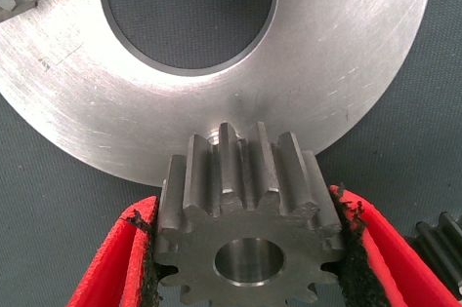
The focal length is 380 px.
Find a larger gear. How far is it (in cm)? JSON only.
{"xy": [249, 226], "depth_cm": 7.6}
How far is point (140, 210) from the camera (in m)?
0.08
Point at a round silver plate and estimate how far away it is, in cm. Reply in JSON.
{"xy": [121, 111], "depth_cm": 12.2}
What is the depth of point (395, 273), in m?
0.07
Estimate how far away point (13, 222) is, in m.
0.15
